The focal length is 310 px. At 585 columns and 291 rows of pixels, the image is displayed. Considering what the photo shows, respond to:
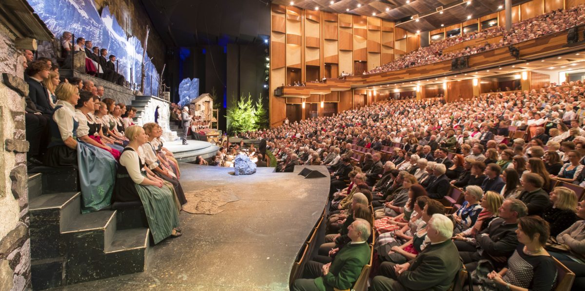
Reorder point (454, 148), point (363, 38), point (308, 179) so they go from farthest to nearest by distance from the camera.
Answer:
point (363, 38)
point (454, 148)
point (308, 179)

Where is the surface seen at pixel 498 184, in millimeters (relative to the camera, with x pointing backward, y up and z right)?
(-3281, -415, 2212)

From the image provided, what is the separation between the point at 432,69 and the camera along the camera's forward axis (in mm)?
16219

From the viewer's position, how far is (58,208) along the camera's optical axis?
76.4 inches

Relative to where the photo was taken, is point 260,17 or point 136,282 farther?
point 260,17

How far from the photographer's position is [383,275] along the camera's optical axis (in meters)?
2.46

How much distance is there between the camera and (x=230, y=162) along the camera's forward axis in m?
8.41

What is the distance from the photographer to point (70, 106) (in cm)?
234

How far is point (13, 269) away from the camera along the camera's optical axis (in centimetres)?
170

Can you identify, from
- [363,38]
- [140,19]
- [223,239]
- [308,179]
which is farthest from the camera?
[363,38]

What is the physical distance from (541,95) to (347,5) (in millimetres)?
13730

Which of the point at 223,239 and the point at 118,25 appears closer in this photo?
the point at 223,239

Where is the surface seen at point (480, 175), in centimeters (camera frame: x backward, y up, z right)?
(-371, -37, 227)

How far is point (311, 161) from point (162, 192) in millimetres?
5124

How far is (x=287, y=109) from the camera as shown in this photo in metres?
21.6

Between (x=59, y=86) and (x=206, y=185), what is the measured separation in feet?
7.89

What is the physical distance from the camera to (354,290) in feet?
6.77

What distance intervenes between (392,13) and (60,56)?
72.3ft

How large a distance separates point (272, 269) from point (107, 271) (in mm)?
1109

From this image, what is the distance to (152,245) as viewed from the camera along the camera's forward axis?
8.16 feet

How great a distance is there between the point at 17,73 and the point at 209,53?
18846 mm

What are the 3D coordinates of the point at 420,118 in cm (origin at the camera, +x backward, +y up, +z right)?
(-1194, 104, 499)

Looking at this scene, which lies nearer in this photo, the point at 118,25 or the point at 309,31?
the point at 118,25
